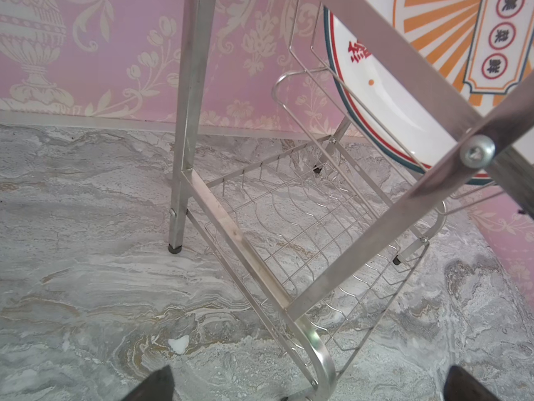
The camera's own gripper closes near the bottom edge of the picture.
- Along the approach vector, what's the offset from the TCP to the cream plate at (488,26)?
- approx. 4.9 in
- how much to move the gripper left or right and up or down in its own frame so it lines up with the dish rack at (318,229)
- 0.7 in to the right, then 5.7 in down
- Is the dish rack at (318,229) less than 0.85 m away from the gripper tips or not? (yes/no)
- yes
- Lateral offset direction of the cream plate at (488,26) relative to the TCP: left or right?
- right
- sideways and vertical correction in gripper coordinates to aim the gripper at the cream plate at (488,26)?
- 4.0 in to the right, then 4.3 in up
